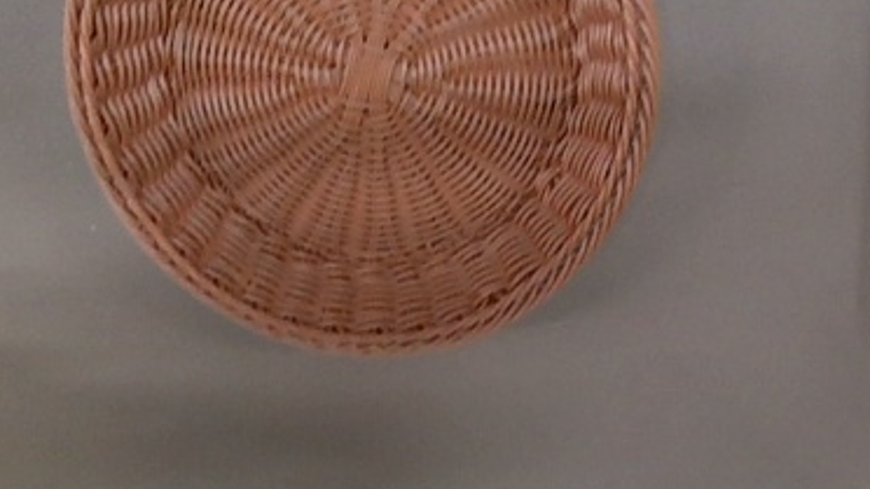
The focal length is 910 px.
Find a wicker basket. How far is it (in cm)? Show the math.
Pixel: (366, 64)
Opposite edges: (68, 51), (656, 51)
Size in the image = 656 − 68 = 588 px
True size ≈ 28.5 cm
Distance = focal length × true size / size in the image = 910 × 28.5 / 588 = 44.1 cm
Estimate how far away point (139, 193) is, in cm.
47.6
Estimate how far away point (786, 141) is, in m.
0.516
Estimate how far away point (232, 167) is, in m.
0.507
